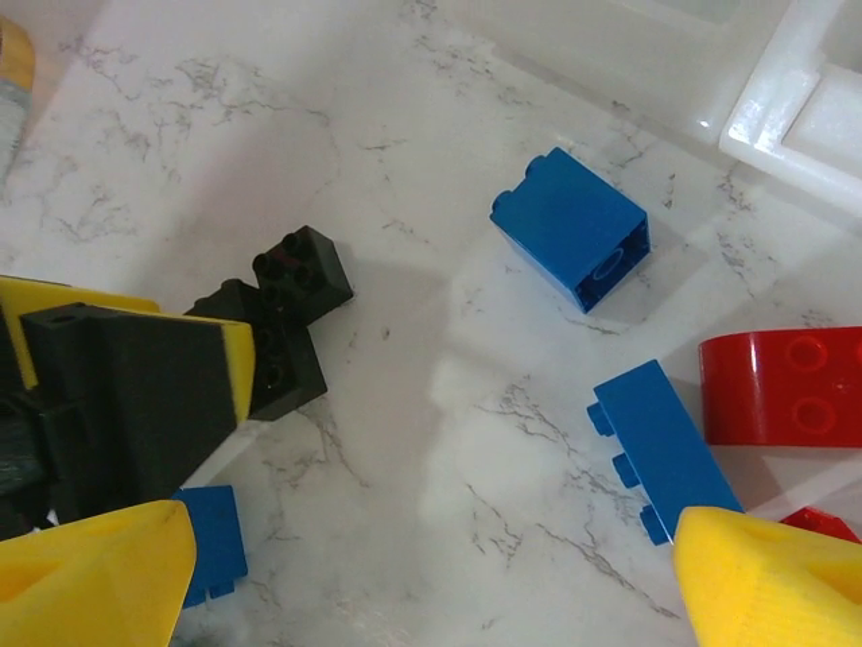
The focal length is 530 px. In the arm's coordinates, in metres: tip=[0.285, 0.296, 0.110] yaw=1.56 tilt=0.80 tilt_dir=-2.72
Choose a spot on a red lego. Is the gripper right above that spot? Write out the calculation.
Red lego: pixel (779, 387)
Spot straight below the gripper: (551, 507)
Gap right in the image ≈ 0.068 m
Gap up in the image ≈ 0.032 m
Image right, in the arm's axes = (cos(yaw), sin(yaw)) = (cos(1.56), sin(1.56)) = (0.011, 1.000)
Image up, in the arm's axes = (-sin(yaw), cos(yaw)) = (-1.000, 0.011)
Move = gap right * image right + gap up * image up = 0.068 * (0.011, 1.000) + 0.032 * (-1.000, 0.011) = (-0.031, 0.068) m
Target = tip + move = (0.285, 0.296) + (-0.031, 0.068) = (0.254, 0.364) m
Distance to move = sqrt((-0.031)^2 + 0.068^2) = 0.075 m
Lined up (within 0.02 m)? 0.075 >= 0.02, so no
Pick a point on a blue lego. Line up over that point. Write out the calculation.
Blue lego: pixel (585, 235)
Spot straight below the gripper: (551, 507)
Gap right in the image ≈ 0.022 m
Gap up in the image ≈ 0.080 m
Image right, in the arm's axes = (cos(yaw), sin(yaw)) = (cos(1.56), sin(1.56)) = (0.011, 1.000)
Image up, in the arm's axes = (-sin(yaw), cos(yaw)) = (-1.000, 0.011)
Move = gap right * image right + gap up * image up = 0.022 * (0.011, 1.000) + 0.080 * (-1.000, 0.011) = (-0.080, 0.023) m
Target = tip + move = (0.285, 0.296) + (-0.080, 0.023) = (0.205, 0.319) m
Distance to move = sqrt((-0.080)^2 + 0.023^2) = 0.083 m
Lined up before the move (within 0.02 m)? 0.083 >= 0.02, so no
